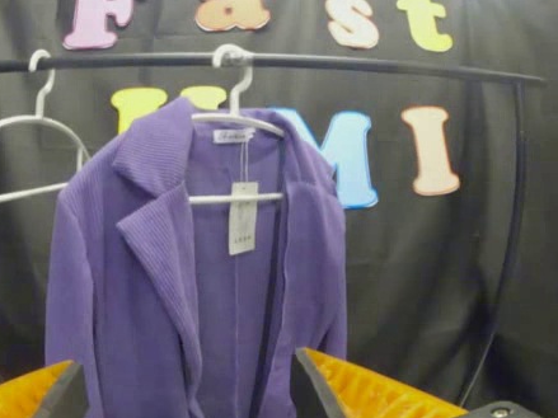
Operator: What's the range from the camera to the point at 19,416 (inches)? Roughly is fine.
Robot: I'd say 3 in.
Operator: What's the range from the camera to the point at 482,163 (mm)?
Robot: Somewhere near 1281 mm.
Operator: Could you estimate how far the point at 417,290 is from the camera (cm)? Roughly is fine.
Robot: The depth is 123 cm.
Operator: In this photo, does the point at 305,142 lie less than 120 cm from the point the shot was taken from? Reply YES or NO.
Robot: YES.
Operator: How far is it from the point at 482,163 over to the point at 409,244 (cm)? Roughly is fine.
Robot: Somewhere around 42 cm.
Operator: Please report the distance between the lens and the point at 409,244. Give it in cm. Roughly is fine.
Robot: 122 cm from the camera.
